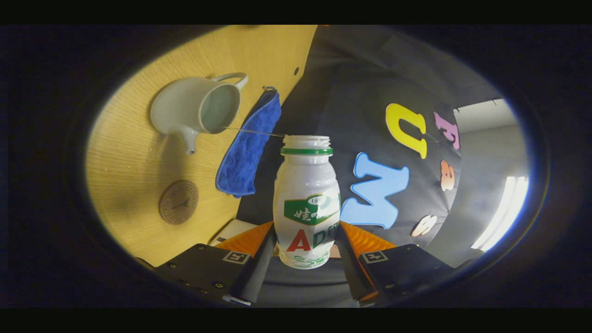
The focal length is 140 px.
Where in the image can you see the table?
(134, 157)

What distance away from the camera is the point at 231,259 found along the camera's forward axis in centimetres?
6.3

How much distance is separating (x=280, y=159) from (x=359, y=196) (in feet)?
1.107

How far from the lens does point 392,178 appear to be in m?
0.499

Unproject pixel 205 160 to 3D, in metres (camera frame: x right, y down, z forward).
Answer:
(-0.166, -0.036, 0.211)

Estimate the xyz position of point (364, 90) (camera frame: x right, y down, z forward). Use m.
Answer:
(0.346, -0.501, 0.492)

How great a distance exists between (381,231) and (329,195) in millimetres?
612

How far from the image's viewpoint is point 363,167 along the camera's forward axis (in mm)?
497

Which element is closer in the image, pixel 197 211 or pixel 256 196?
pixel 197 211

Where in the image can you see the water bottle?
(306, 203)

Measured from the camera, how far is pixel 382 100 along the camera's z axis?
1.598ft

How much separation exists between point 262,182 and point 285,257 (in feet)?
1.234

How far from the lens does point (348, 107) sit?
493 mm

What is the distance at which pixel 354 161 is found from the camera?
1.622 ft

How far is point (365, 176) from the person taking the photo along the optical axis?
497mm

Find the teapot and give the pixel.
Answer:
(196, 110)

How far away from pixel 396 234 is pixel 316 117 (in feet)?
2.438

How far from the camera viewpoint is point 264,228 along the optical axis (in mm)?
127

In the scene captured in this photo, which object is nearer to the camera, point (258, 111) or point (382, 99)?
point (258, 111)

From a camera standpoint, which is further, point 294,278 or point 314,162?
point 294,278
